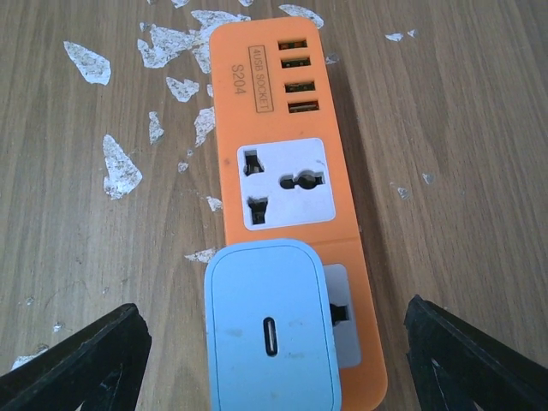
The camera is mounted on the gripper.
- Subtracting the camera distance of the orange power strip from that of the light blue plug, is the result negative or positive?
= negative
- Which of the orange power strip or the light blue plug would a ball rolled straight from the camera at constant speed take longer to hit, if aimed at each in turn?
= the orange power strip
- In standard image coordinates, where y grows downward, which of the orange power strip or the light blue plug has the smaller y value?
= the orange power strip
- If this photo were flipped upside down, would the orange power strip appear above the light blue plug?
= no
